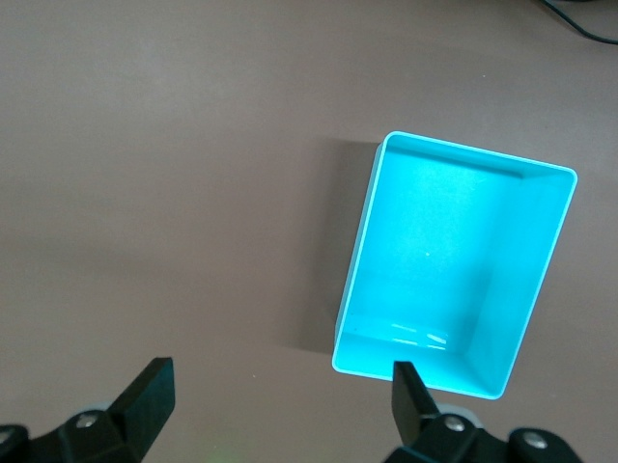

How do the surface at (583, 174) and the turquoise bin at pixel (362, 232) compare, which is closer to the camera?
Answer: turquoise bin at pixel (362, 232)
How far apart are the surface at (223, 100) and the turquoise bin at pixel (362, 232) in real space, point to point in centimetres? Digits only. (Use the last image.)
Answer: 27.4
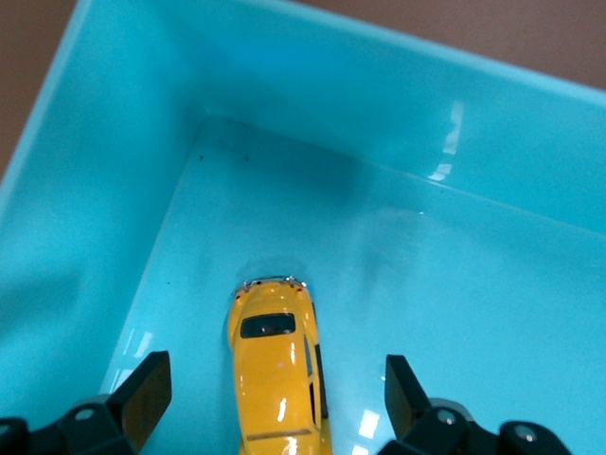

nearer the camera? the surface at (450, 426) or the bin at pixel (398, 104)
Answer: surface at (450, 426)
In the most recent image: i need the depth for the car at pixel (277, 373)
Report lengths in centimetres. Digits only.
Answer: 16.6
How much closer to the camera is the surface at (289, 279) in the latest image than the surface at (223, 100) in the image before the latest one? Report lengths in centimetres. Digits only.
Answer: 33.4
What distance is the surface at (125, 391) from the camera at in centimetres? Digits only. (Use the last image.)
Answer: 11.8
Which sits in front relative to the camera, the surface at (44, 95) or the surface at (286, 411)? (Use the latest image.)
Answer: surface at (44, 95)
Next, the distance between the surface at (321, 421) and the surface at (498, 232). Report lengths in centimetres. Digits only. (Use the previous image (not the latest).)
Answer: 42.3
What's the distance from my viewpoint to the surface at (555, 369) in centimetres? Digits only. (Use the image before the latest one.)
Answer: 61.1
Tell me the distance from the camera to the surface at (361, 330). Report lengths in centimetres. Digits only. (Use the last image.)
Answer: 20.6
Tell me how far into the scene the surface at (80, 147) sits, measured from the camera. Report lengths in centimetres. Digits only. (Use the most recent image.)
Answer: 13.6
